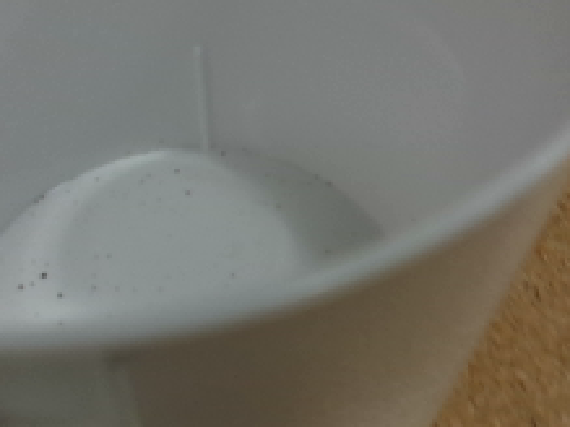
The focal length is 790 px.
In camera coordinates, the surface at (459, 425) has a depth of 18.6cm.
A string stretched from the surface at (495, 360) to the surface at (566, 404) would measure 1.8cm.
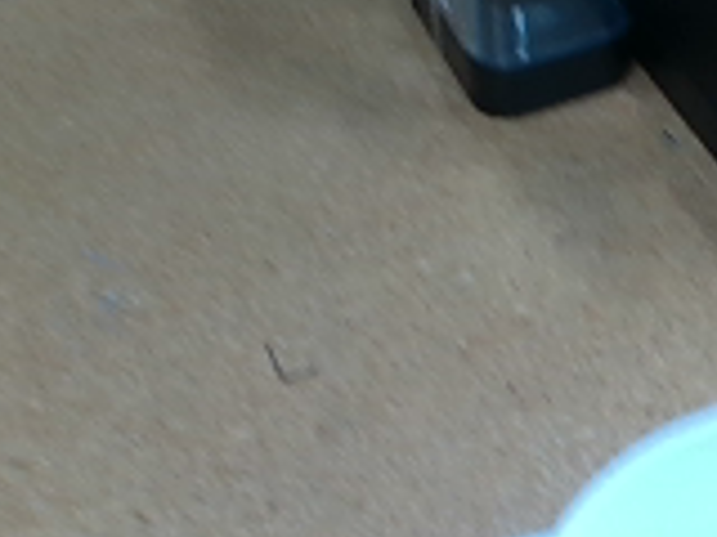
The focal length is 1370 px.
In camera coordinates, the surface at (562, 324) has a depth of 51.5cm.
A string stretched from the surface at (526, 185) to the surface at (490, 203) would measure 1.8cm.
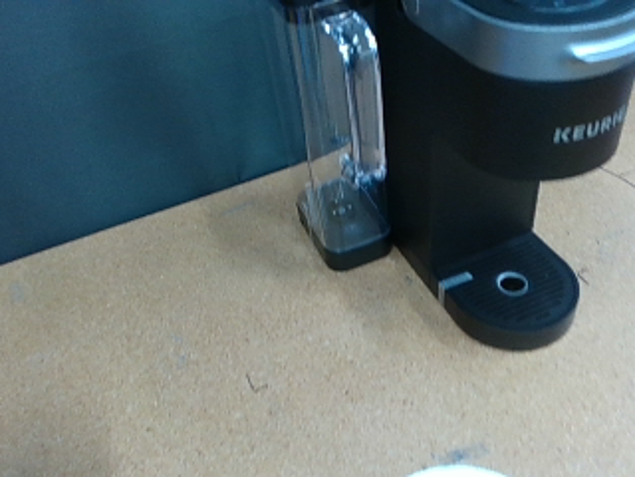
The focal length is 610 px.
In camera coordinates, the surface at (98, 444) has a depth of 53.0cm.
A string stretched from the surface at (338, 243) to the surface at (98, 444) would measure 29.0cm.
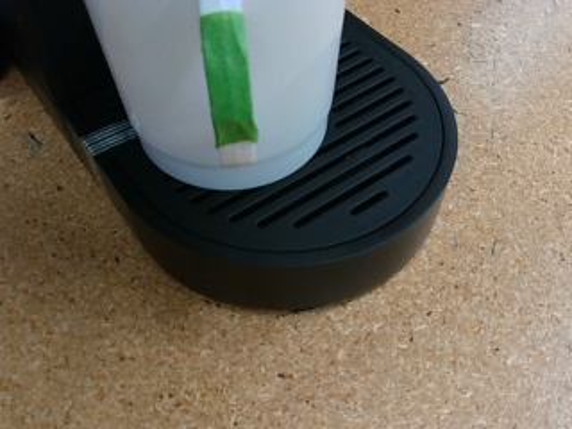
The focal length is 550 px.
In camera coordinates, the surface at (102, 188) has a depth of 19.7cm.
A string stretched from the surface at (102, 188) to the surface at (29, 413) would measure 7.8cm.
